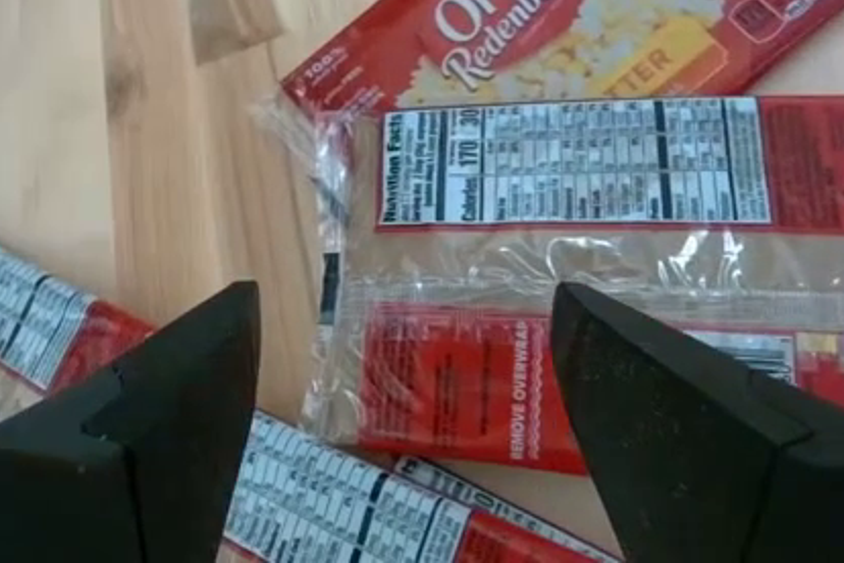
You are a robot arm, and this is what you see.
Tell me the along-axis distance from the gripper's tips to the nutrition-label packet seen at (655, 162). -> 0.083m
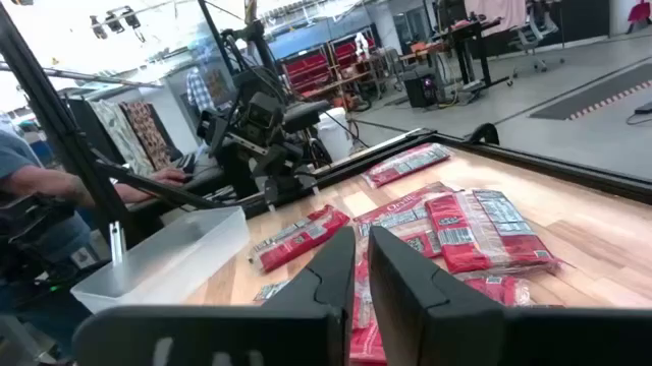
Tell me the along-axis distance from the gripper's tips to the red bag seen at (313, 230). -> 0.371m
